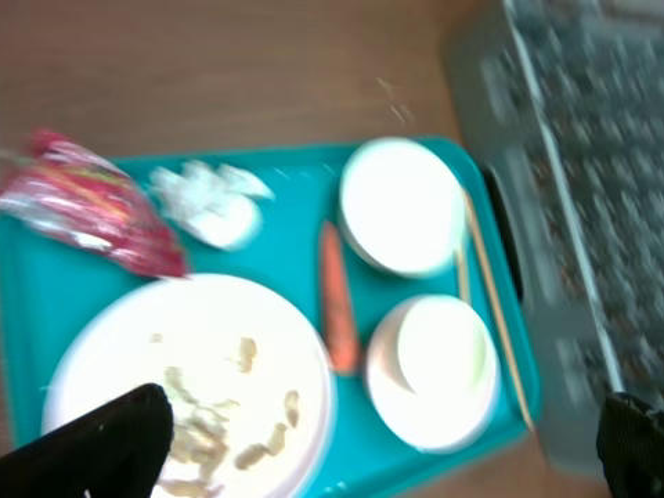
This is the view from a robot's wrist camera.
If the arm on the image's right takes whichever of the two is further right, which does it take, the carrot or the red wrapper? the carrot
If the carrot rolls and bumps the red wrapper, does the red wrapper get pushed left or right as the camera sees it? left
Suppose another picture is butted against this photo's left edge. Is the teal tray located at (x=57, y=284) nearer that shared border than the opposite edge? yes
